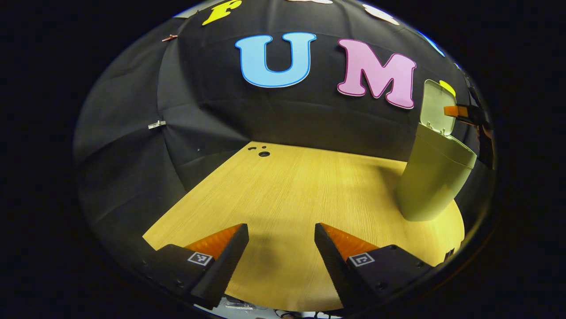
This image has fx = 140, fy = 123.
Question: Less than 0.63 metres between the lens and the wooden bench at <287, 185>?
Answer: Yes

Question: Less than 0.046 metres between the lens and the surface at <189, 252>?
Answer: No

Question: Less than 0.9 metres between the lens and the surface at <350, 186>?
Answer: Yes

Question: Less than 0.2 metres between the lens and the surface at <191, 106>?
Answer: No

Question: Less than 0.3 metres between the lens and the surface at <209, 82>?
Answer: No

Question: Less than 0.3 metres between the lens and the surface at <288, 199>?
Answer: No

